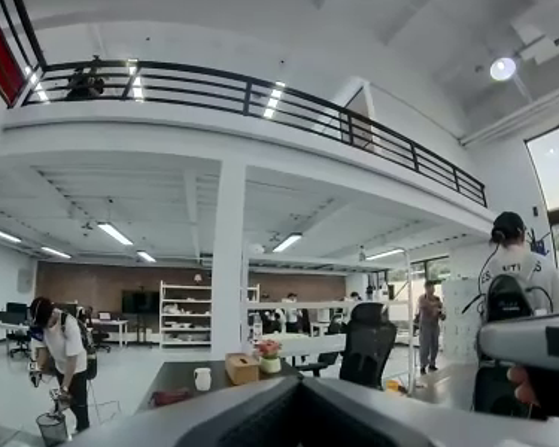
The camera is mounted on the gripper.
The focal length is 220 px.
Looking through the camera, the surface at <357, 146> is about 269 cm away.
Taking depth into account, the surface at <446, 142> and the surface at <357, 146> are 316 cm apart.
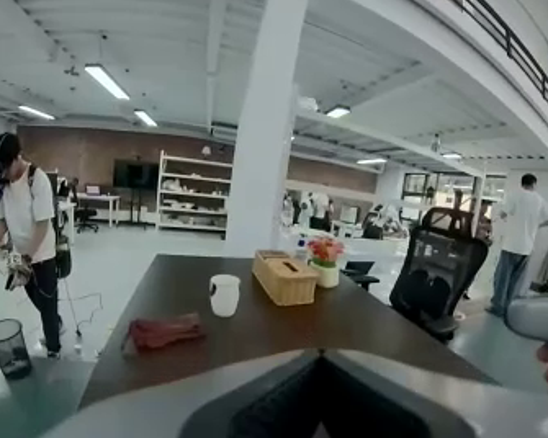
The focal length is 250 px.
Looking through the camera, the surface at <381, 31> is about 133 cm away.
Taking depth into account, the surface at <224, 299> and the surface at <381, 31> are 183 cm apart.
